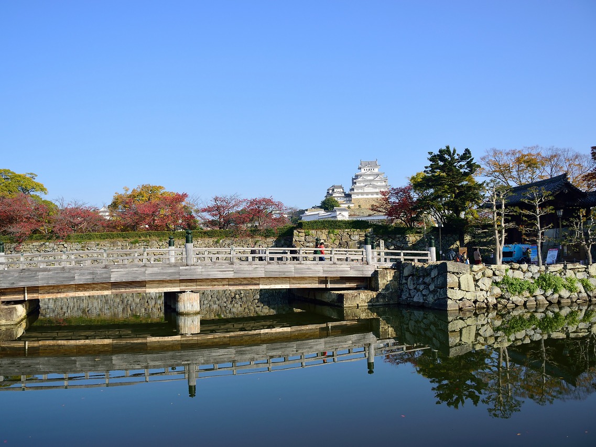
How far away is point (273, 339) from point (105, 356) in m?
4.53

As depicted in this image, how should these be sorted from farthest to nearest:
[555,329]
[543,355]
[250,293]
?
1. [250,293]
2. [555,329]
3. [543,355]

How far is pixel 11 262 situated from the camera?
626 inches

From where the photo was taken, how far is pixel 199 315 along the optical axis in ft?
58.4

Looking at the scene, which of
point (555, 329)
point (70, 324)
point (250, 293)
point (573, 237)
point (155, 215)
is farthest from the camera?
point (155, 215)

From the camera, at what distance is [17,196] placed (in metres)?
33.9

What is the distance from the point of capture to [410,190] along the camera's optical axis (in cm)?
3208

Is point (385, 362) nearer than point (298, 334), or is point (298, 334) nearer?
point (385, 362)

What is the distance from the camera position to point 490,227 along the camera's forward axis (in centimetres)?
2734

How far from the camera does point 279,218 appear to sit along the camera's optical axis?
113 feet

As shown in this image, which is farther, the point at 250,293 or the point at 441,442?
the point at 250,293

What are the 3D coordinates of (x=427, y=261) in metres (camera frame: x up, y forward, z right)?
(-1.60, 20.87, 5.51)

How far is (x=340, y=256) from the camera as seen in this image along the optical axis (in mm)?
19332

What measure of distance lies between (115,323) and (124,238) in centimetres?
1568

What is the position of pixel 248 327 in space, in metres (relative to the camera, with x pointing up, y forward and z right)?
(-3.47, 16.20, -1.66)

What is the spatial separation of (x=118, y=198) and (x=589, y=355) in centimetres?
3826

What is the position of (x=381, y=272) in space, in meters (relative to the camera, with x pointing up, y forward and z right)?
(-1.96, 19.69, 3.36)

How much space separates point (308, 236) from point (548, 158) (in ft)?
59.9

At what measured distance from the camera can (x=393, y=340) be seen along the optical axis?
44.0 feet

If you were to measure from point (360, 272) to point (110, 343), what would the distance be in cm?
979

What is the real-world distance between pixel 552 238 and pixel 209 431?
2418cm

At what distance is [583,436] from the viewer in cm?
679
